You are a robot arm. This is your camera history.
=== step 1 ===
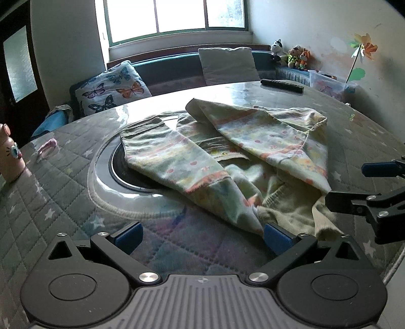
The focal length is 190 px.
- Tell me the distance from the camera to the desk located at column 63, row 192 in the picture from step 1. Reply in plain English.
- I'd estimate 25.3cm.
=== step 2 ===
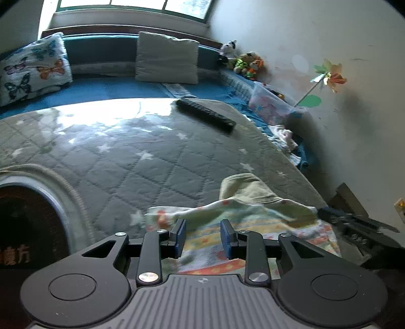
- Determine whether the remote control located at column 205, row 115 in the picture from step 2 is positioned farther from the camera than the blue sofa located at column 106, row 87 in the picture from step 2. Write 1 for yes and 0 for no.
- 0
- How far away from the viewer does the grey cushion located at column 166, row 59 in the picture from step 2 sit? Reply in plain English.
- Depth: 138.9cm.
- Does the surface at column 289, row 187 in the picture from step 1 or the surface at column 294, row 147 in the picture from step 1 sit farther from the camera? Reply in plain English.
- The surface at column 294, row 147 in the picture from step 1, I'd say.
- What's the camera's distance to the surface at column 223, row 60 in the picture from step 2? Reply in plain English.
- Around 169.9cm.
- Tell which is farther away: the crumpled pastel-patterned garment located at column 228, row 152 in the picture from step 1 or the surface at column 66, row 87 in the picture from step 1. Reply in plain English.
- The surface at column 66, row 87 in the picture from step 1 is further.
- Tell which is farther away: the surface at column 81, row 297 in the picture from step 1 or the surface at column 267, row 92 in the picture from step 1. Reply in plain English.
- The surface at column 267, row 92 in the picture from step 1 is further away.
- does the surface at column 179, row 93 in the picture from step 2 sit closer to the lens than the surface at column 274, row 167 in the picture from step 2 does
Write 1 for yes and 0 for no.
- 0
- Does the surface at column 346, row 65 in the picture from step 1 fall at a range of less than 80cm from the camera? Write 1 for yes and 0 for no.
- 0
